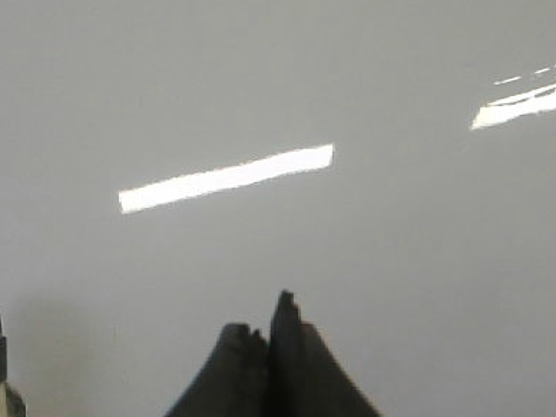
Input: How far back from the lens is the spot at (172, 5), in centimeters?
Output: 40.3 cm
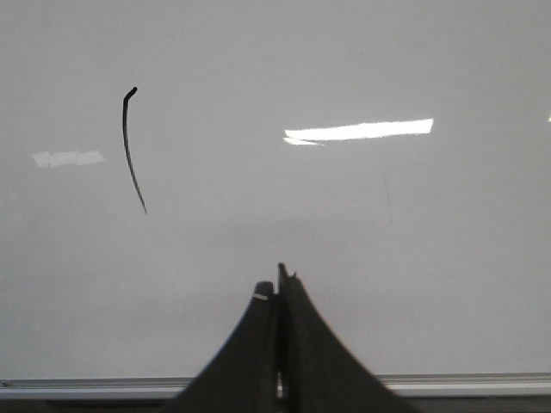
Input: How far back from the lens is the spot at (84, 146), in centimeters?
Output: 37.5 cm
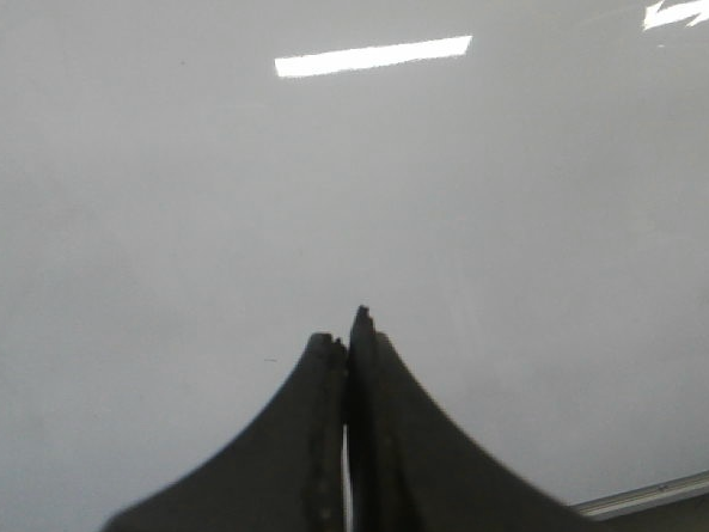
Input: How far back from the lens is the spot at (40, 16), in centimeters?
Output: 30.0 cm
